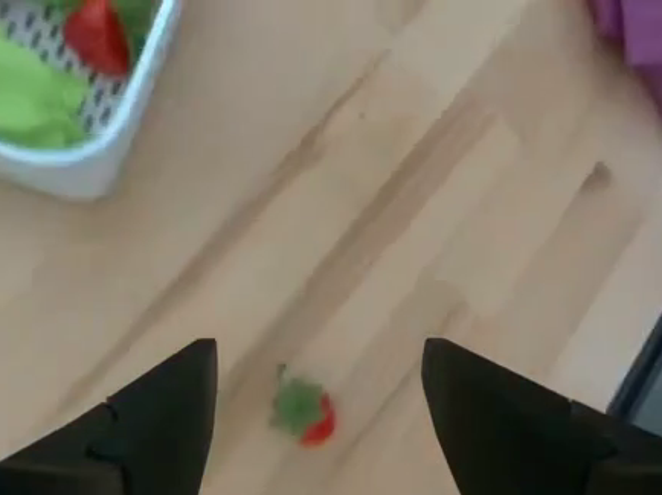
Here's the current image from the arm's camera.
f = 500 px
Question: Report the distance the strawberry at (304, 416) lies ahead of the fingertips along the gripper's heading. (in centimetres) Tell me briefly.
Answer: Estimated 9.7 cm.

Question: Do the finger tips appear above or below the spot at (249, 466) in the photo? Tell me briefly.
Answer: The finger tips appear above the spot at (249, 466) in the photo.

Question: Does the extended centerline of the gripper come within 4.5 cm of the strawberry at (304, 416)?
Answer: Nope.

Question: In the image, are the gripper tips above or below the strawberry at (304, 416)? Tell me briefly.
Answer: The gripper tips appear above the strawberry at (304, 416) in the image.

